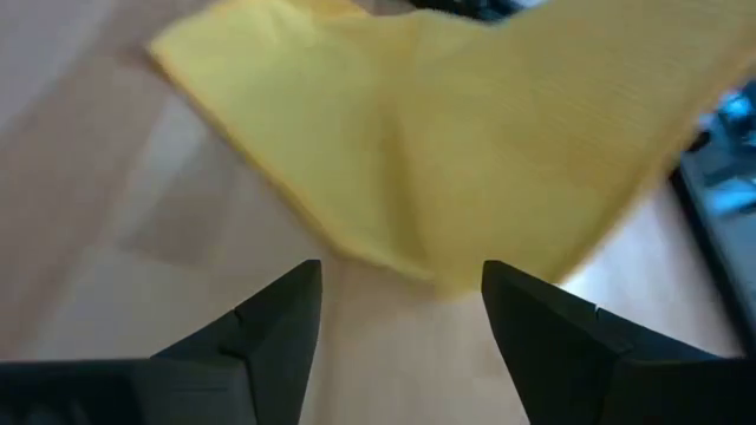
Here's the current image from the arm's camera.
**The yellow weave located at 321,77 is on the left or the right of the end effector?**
left

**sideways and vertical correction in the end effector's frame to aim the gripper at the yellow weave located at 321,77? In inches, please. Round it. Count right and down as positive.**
-2, -2

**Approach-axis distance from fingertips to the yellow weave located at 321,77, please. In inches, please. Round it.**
6

